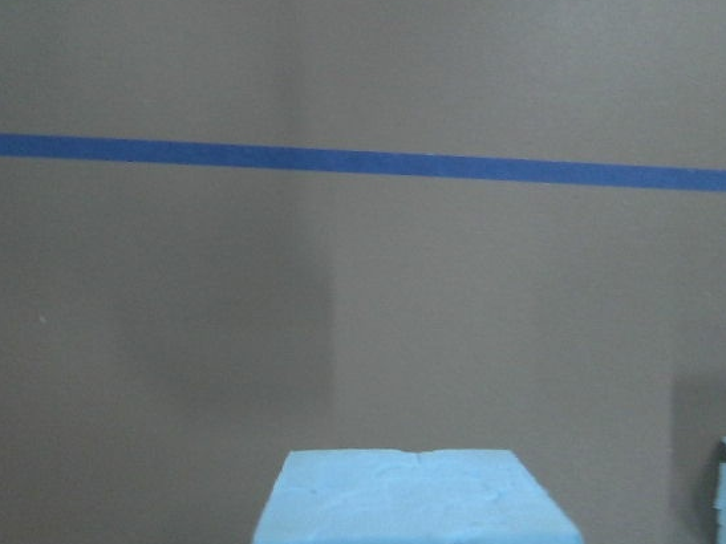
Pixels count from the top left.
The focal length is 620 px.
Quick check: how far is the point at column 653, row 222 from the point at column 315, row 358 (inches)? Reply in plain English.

Straight-line distance, the point at column 653, row 222 to the point at column 315, row 358: 6.5 in.

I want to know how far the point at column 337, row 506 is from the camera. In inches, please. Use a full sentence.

The distance from the camera to the point at column 337, row 506 is 5.5 in.

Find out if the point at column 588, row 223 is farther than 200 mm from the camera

Yes.

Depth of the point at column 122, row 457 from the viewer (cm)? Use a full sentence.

In camera coordinates, the point at column 122, row 457 has a depth of 27.2 cm.

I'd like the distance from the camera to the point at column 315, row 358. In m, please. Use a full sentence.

Along the camera's viewing axis, the point at column 315, row 358 is 0.276 m out.

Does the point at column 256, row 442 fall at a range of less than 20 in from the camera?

Yes.

